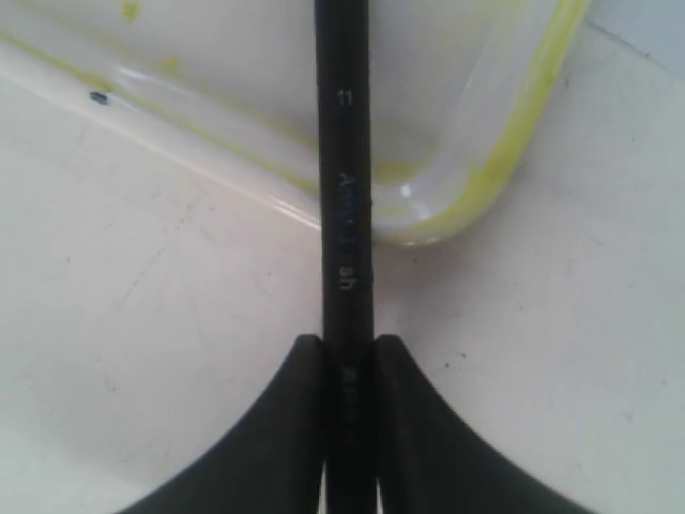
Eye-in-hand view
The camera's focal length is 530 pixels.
How far is the spot at pixel 430,419 from me, looking through this camera, in centimeters? A rough figure will do. Digits only.
=> 8
How far is the spot at pixel 538,96 from me, looking through this camera, in centimeters? A rough figure will do. Digits only.
=> 14
How far is the spot at pixel 506,353 from me, looking through this camera, in centimeters? A rough figure will do. Digits only.
=> 13
How far is the spot at pixel 500,89 from me, looking through this camera, in centimeters? A rough figure will do. Digits only.
=> 14
